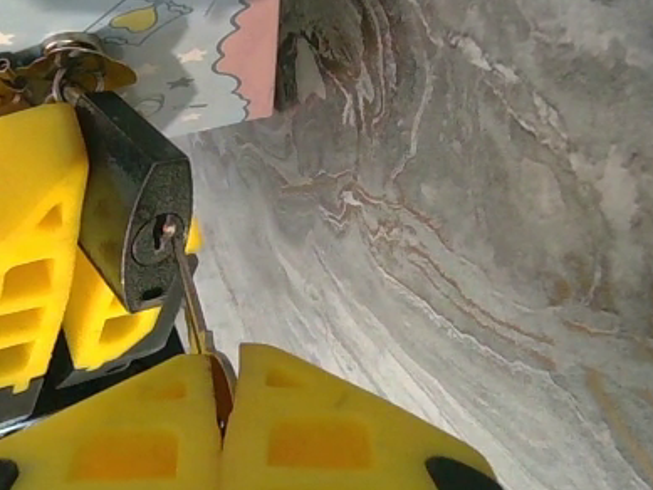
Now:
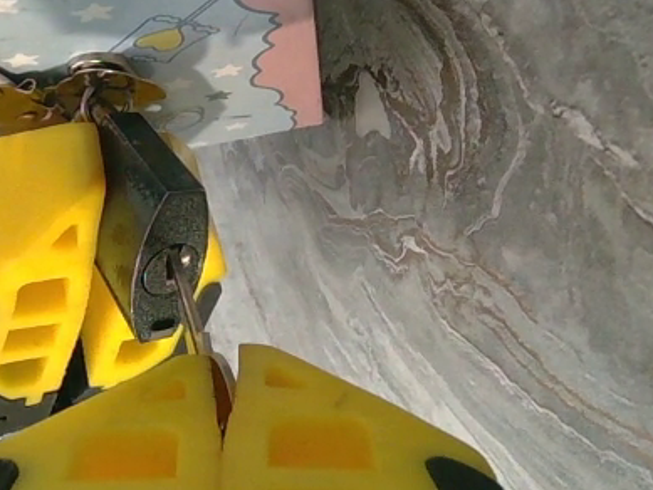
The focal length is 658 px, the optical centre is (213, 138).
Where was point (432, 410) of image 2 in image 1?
[378, 360]
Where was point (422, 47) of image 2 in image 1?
[344, 3]
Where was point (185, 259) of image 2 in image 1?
moved
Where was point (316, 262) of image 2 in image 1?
[275, 236]
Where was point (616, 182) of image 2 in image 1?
[503, 99]
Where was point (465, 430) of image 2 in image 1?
[405, 372]
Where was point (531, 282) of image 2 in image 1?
[445, 212]
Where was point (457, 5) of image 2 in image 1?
out of view
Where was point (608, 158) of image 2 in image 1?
[495, 78]
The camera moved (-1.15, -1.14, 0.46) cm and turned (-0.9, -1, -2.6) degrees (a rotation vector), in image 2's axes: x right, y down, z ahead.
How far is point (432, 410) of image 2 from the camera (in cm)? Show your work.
In image 1: (378, 360)
Lens distortion: small
Corrected for the turn = (378, 360) rotated by (0.9, 1, 2.6) degrees = (379, 357)
Parallax in x = 379 - 432 = -53 px
Pixels from centre = 379 - 213 = 166 px
Depth = (focal length * move right - pixels from centre * move ahead) / parallax = (658 * (-1.15) - 166 * 0.46) / (-53) = (-756.7 - 76.36) / (-53) = -833.06 / (-53) = 15.7 cm
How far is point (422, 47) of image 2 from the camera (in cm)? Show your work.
In image 1: (344, 3)
Lens distortion: small
Corrected for the turn = (344, 3) rotated by (0.9, 1, 2.6) degrees = (363, -2)
Parallax in x = 363 - 422 = -59 px
Pixels from centre = 363 - 213 = 150 px
Depth = (focal length * move right - pixels from centre * move ahead) / parallax = (658 * (-1.15) - 150 * 0.46) / (-59) = (-756.7 - 69) / (-59) = -825.7 / (-59) = 14.0 cm
